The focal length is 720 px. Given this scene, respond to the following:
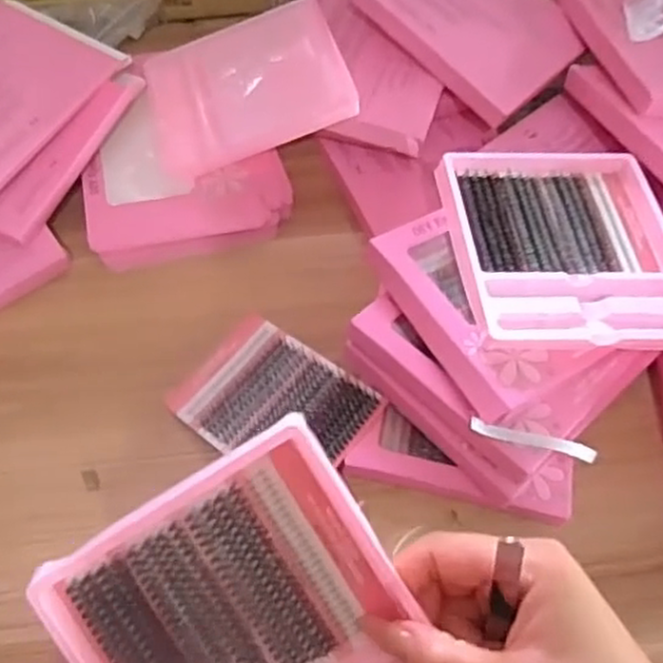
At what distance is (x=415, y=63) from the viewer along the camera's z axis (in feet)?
1.93

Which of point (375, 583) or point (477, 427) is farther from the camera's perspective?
point (477, 427)

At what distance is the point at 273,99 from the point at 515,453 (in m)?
0.33

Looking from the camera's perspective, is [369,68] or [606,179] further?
[369,68]

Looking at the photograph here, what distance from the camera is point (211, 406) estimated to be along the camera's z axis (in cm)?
48.5

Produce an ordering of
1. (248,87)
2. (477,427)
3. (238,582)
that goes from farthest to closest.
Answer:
(248,87)
(477,427)
(238,582)

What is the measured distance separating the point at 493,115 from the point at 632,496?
0.29 metres

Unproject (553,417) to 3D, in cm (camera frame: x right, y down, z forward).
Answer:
(12.7, 5.0, 44.8)

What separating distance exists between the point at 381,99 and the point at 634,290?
234 millimetres

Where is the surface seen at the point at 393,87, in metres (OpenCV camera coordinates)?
(0.045, -0.192, 0.574)

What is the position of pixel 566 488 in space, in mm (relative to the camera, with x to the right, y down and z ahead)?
(141, 96, 470)

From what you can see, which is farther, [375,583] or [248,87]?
[248,87]

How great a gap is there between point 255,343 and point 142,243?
124 mm

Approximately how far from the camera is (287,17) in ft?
2.00

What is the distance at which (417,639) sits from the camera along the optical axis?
298 mm

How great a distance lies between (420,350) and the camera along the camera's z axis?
0.46 m

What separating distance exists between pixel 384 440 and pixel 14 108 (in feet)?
1.20

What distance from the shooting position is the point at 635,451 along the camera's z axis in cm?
50.1

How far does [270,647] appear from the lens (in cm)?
31.1

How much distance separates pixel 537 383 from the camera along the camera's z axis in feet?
1.43

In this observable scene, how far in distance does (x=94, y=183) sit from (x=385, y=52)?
259 millimetres

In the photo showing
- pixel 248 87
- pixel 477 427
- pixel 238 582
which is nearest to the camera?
pixel 238 582

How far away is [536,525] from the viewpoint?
46.3cm
